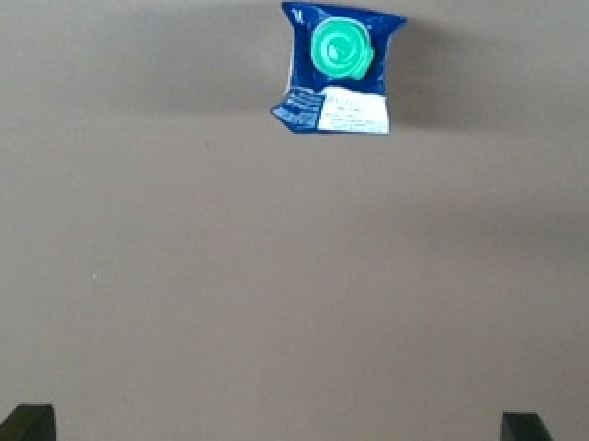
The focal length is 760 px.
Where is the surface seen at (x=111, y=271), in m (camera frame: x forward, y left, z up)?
(0.664, 0.157, -0.043)

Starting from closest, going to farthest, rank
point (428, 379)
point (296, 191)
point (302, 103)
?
point (302, 103), point (296, 191), point (428, 379)

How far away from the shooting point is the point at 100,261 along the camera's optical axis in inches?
26.06

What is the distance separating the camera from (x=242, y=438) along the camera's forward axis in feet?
2.302

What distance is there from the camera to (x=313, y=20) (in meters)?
0.407

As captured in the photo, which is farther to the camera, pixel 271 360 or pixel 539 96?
pixel 271 360

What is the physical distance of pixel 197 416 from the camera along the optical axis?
2.290 feet

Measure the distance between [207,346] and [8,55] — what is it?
0.298 m

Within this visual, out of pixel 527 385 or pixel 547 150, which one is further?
pixel 527 385

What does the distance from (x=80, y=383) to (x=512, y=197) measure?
0.415m

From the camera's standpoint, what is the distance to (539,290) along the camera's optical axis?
0.644 m

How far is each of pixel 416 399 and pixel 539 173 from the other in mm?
228

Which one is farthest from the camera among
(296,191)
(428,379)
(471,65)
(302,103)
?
(428,379)

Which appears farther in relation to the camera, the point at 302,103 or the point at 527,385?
the point at 527,385

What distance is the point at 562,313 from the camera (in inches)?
25.54

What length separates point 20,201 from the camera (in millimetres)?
651

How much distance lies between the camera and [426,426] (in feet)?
2.254

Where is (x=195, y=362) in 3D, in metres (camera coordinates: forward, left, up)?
(0.683, 0.087, -0.125)

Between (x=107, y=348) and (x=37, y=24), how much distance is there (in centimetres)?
28.6

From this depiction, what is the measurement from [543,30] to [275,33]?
0.214 meters

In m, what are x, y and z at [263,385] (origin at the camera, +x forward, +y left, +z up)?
(0.685, 0.027, -0.147)

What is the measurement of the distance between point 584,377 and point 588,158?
0.199 meters

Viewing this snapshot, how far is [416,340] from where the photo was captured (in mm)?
664
